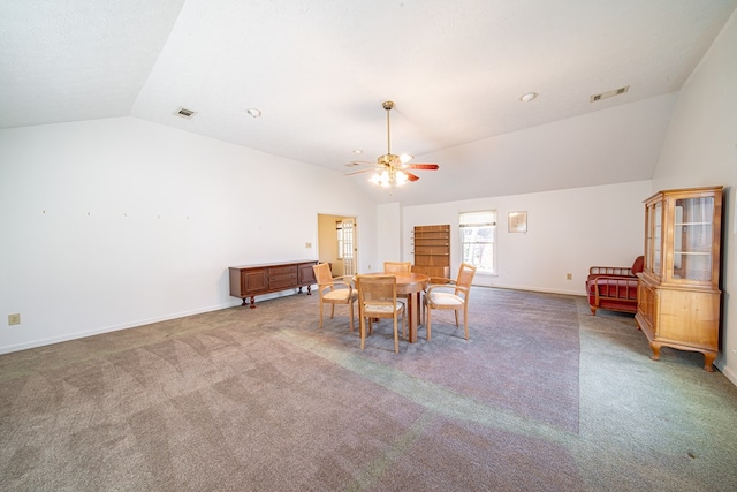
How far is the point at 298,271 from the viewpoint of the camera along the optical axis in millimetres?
5406

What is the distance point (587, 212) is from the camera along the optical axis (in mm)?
5223

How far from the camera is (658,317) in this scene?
8.41ft

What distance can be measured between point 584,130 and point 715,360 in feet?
10.7

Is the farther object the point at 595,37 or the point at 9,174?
the point at 9,174

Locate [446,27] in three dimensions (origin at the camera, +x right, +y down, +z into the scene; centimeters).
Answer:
(63, -178, 211)

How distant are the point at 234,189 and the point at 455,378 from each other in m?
4.68

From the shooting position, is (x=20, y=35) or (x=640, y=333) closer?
(x=20, y=35)

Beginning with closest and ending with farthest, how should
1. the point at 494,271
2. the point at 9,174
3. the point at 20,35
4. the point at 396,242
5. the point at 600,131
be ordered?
the point at 20,35
the point at 9,174
the point at 600,131
the point at 494,271
the point at 396,242

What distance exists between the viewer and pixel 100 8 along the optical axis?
5.98 feet

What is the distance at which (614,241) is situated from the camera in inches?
197

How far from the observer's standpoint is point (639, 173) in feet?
15.0

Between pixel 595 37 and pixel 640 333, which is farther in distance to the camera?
pixel 640 333

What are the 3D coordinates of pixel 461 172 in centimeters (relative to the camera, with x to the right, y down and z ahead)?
(203, -161, 568)

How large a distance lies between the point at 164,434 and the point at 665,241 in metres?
4.54

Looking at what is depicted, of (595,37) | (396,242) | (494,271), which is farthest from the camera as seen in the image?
(396,242)

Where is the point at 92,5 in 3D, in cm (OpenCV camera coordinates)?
(-190, -165, 178)

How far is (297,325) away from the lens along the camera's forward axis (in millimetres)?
3748

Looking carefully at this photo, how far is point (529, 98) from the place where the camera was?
3207 millimetres

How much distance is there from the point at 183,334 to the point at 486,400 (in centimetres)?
365

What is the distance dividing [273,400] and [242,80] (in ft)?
10.4

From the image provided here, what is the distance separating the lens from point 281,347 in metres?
3.01

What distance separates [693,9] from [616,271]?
4.22 meters
